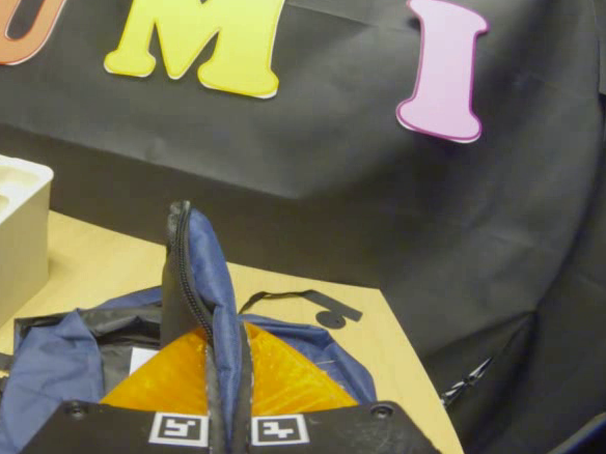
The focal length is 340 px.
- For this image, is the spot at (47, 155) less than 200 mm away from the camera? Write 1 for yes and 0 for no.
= 0
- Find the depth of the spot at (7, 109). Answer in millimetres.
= 515
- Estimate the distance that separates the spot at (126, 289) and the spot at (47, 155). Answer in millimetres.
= 405
